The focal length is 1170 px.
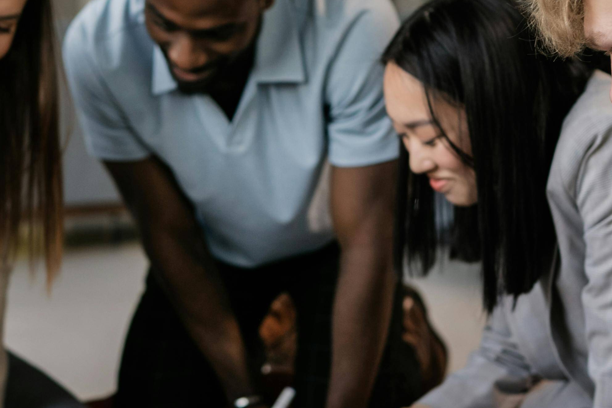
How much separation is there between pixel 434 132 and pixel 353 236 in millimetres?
465

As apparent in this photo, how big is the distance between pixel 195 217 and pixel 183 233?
0.14 ft

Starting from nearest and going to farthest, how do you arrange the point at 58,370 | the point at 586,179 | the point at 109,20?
the point at 586,179, the point at 109,20, the point at 58,370

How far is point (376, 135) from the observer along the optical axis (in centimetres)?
185

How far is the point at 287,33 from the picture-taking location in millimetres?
1858

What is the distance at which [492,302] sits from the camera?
5.11 ft

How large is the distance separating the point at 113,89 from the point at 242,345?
49 centimetres

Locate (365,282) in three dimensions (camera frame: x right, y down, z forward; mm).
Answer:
(95, 127, 1881)

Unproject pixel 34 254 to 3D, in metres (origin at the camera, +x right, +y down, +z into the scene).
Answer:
(-0.47, 0.09, 2.01)

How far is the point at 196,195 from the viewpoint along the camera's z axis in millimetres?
1974

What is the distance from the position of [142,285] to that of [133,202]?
6.17 feet

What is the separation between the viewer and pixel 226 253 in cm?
213

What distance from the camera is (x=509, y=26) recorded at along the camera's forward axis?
1.43 m

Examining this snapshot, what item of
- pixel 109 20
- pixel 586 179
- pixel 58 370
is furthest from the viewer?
pixel 58 370

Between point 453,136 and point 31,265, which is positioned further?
point 31,265

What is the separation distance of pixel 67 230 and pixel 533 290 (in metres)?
3.67

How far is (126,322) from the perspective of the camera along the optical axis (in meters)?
3.25

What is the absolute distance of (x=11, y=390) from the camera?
1.90 meters

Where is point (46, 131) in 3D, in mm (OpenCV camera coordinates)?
(-389, -109, 1730)

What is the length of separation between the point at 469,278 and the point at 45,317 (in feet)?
4.68

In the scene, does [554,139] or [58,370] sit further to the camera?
[58,370]

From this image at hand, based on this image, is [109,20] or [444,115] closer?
[444,115]

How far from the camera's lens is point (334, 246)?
2.14 m
